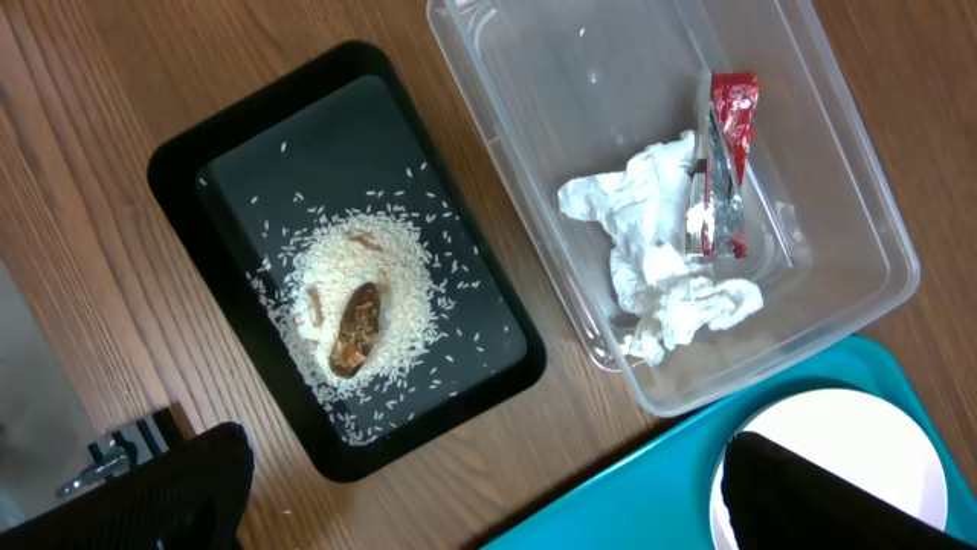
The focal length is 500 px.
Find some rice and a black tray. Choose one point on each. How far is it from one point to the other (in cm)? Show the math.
Rice: pixel (399, 283), depth ~ 37.8 cm
Black tray: pixel (489, 352), depth ~ 38.9 cm
Gap across the image ~ 8.7 cm
Depth gap = 38.9 - 37.8 = 1.1 cm
Distance = sqrt(gap across the image**2 + depth gap**2) = sqrt(8.7**2 + 1.1**2) = 8.8 cm
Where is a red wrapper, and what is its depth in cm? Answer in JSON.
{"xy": [725, 153], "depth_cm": 33.3}
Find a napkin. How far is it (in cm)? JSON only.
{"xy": [657, 260], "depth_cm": 33.7}
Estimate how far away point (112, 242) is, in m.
0.37
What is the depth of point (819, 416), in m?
0.39
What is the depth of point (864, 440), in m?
0.40
